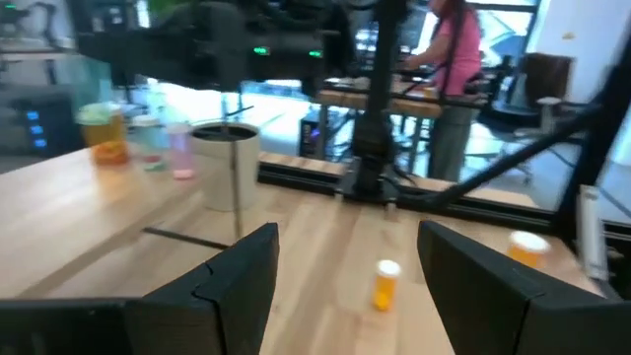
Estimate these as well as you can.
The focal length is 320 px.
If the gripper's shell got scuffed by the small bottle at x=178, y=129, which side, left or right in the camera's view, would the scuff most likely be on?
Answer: Left.
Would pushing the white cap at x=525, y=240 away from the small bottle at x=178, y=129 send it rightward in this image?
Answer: Yes.
